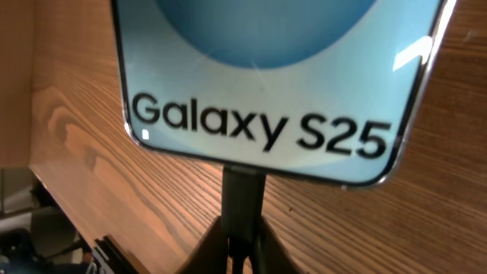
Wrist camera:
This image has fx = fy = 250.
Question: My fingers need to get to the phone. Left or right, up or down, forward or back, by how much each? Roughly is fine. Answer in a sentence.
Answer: To touch the phone, the robot must shift its gripper 0.01 m right, 0.06 m up and 0.02 m back.

